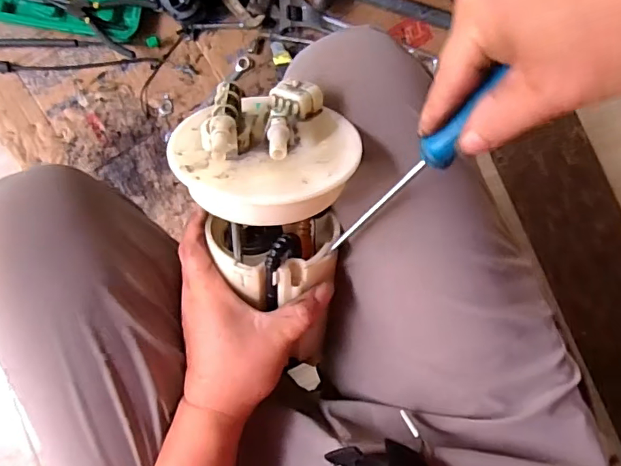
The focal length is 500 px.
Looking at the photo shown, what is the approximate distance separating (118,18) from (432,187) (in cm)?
63.6

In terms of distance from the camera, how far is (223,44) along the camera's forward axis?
2.514 feet

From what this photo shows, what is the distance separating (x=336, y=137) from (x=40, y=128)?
2.045 ft

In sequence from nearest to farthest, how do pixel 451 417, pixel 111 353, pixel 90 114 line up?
1. pixel 111 353
2. pixel 451 417
3. pixel 90 114

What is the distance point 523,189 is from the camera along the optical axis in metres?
0.781

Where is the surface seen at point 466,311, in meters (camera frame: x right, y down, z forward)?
(0.107, 0.054, 0.350)

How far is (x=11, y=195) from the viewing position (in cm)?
32.8

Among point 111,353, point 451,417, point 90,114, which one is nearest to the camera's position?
point 111,353

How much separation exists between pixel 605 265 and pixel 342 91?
62.0cm

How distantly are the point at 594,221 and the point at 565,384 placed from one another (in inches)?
19.43

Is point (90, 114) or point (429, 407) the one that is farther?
point (90, 114)

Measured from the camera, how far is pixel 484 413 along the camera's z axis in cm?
36.6

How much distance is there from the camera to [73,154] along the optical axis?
0.755 m

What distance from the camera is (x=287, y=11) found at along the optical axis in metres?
0.757

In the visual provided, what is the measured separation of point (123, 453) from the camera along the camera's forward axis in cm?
33.1

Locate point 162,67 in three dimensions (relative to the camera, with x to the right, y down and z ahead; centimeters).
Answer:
(-23.2, -25.8, 76.3)

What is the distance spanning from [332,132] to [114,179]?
1.753ft

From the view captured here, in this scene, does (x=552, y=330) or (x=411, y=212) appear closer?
(x=411, y=212)

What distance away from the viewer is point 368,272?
14.16 inches

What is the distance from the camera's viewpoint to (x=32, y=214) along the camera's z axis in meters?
0.328

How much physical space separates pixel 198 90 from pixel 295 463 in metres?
0.587

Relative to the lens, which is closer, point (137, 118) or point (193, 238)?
point (193, 238)

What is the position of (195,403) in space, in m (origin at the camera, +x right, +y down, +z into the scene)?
(-0.077, 0.113, 0.331)
